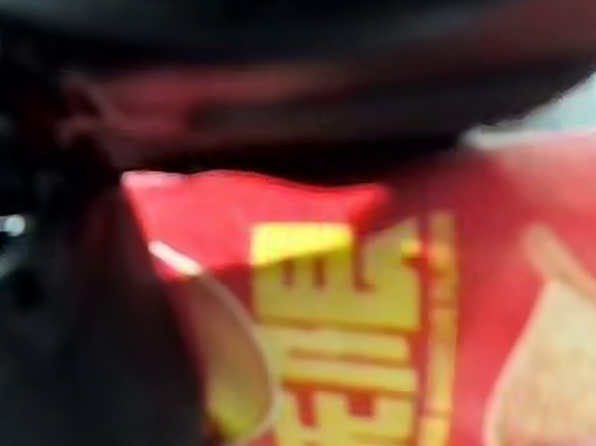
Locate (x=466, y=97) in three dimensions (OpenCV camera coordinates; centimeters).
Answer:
(2.2, -1.6, 6.8)

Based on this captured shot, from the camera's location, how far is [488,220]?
0.094 metres

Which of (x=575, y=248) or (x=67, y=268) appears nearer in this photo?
(x=67, y=268)

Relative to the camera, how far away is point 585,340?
3.72 inches

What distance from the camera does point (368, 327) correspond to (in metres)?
0.095

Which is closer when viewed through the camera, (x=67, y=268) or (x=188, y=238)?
(x=67, y=268)

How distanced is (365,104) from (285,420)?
0.064 m

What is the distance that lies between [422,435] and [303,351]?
29mm

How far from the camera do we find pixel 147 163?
2.93 inches

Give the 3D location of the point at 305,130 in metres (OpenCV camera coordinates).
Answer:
(0.001, -0.012, 0.069)

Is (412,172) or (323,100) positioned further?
(412,172)

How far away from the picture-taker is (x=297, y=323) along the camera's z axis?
96 millimetres

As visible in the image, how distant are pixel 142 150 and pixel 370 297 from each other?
0.049 m

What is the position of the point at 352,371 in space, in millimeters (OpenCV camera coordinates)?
(10, 29, 96)

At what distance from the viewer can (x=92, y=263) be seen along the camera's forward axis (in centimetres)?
6.7

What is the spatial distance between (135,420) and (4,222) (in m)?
0.036

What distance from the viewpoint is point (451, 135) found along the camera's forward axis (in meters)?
0.091

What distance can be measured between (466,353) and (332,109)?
0.181 ft

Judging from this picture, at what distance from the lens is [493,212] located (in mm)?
95

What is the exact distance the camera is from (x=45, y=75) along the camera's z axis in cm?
5.7
